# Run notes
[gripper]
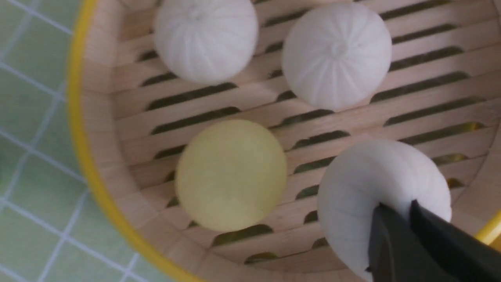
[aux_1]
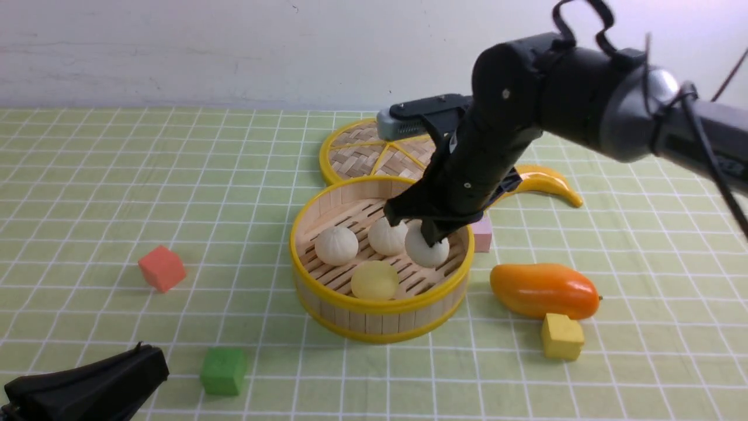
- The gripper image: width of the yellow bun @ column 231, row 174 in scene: 5.8cm
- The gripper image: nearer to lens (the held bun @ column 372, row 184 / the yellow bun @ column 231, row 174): the held bun
